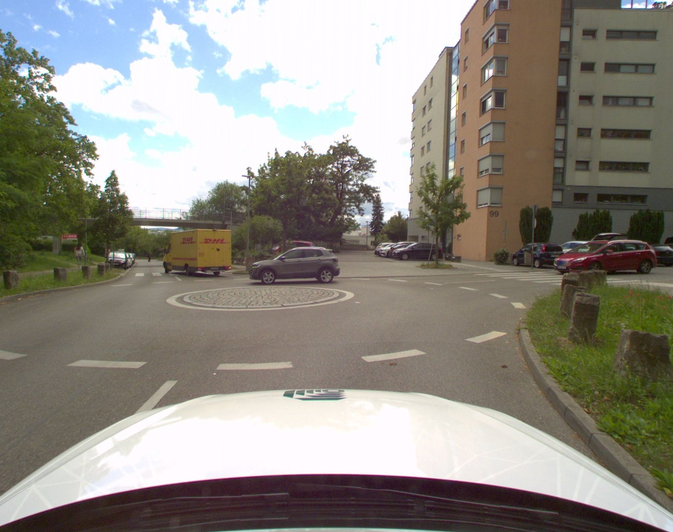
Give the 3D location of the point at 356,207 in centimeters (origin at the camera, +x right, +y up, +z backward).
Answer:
(249, 776, -5036)

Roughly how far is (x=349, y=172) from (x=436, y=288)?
4513 centimetres

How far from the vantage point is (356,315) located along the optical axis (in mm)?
8456

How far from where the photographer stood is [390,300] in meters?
10.9

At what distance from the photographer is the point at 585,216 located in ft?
95.3

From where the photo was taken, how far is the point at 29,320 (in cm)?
764

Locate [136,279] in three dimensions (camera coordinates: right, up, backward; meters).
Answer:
(-10.31, -0.69, -18.49)

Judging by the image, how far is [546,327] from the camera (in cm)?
683

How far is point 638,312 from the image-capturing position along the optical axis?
6907 mm

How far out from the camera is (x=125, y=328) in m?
6.97

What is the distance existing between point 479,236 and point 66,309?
32.0m

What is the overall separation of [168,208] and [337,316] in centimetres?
4074

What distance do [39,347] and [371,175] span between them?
163 feet

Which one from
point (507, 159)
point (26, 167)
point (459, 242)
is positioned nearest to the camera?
point (26, 167)

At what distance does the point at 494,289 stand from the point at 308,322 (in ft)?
27.7

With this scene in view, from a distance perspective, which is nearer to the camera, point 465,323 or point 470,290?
point 465,323

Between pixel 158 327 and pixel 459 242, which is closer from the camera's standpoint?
pixel 158 327

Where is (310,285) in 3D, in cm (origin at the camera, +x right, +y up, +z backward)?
(-114, -77, -1544)

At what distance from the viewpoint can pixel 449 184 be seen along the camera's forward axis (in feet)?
78.7

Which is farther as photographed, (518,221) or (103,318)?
(518,221)

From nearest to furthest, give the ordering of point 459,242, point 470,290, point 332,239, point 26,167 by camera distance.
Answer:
point 470,290
point 26,167
point 459,242
point 332,239

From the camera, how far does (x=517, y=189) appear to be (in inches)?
1283

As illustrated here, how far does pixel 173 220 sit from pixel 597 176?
4288cm
